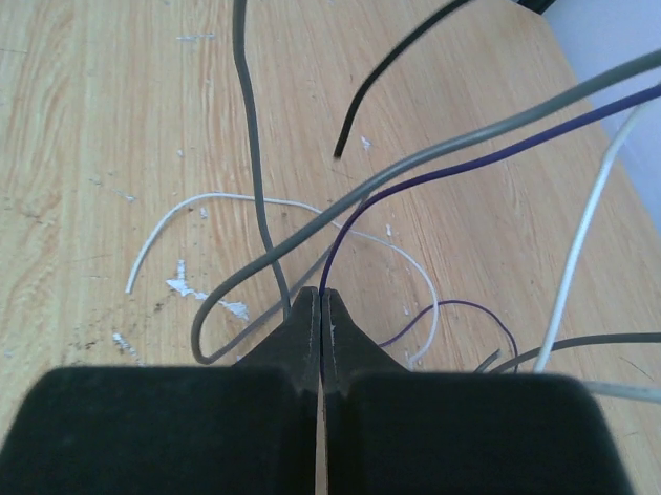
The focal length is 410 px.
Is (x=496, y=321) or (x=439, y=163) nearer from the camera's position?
(x=496, y=321)

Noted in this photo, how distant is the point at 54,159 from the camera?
7.18 inches

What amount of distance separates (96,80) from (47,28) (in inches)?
1.38

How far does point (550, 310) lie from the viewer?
0.306 metres

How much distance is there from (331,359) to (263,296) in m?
0.124

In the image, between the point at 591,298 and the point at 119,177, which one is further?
the point at 591,298

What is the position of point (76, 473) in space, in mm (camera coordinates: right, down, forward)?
(-18, 16, 29)

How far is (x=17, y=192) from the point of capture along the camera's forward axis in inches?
6.69

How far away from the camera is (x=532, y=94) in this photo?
45.2 cm

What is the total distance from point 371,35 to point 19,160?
280mm

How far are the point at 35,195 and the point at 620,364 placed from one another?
1.313 ft

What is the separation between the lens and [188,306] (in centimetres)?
18.4

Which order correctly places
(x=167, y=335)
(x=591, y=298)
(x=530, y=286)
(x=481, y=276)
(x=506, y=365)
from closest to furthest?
(x=167, y=335) → (x=506, y=365) → (x=481, y=276) → (x=530, y=286) → (x=591, y=298)

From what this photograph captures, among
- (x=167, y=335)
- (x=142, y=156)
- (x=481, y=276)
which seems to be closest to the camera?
(x=167, y=335)

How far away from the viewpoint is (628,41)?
52.4 cm

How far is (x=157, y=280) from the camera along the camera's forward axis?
182 millimetres

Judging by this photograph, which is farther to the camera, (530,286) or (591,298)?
(591,298)

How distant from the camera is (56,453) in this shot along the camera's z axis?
0.030 metres

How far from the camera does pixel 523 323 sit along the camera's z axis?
286mm

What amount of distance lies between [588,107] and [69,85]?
56.0 cm

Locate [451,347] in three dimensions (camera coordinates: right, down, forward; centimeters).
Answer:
(7.3, 6.0, 24.6)

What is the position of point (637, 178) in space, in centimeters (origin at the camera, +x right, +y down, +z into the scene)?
(38.7, -8.7, 51.0)

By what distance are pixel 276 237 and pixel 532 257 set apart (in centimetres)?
21.5
